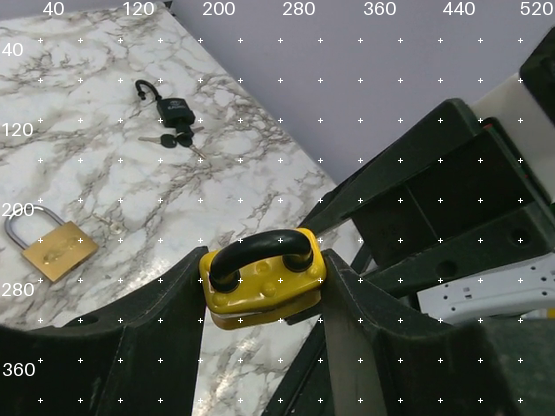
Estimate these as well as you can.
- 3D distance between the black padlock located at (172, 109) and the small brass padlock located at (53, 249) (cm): 31
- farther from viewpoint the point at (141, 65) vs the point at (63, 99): point at (141, 65)
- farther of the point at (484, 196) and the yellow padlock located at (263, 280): point at (484, 196)
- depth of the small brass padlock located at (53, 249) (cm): 41
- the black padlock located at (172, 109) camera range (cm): 61
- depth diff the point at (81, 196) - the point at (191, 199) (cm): -9
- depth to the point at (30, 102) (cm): 51
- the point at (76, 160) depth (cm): 50
